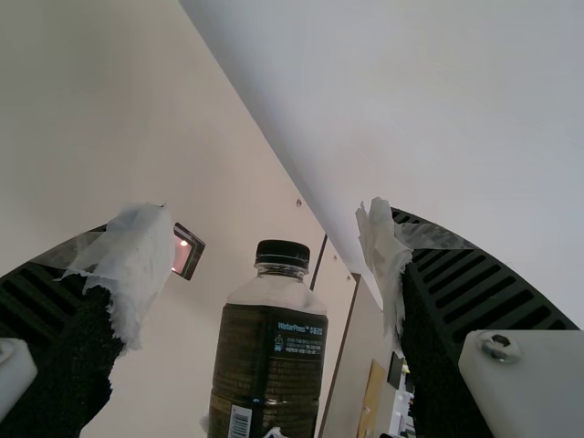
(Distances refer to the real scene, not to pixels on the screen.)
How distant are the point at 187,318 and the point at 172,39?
331 millimetres

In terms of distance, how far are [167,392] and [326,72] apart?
1.507 feet

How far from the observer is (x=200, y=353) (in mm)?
483

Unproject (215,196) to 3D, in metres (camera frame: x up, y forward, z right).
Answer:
(0.022, 0.479, -0.102)

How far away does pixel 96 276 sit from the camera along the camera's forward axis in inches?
3.52

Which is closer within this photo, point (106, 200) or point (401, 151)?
point (106, 200)

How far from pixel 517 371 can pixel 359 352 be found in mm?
1233

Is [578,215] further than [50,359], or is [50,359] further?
[578,215]

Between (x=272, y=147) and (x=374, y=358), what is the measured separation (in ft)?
3.519

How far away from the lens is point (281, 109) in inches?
22.18

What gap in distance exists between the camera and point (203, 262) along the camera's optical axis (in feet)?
1.547

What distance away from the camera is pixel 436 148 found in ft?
1.735

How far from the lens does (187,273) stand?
0.446 meters

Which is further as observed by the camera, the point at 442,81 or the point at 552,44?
the point at 442,81

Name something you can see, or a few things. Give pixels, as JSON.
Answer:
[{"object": "bottle", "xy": [268, 364]}]

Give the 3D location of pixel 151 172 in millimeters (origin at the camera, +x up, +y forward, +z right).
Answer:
(43, 380, -151)

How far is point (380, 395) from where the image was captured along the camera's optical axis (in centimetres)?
158.0

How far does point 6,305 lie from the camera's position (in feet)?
0.258
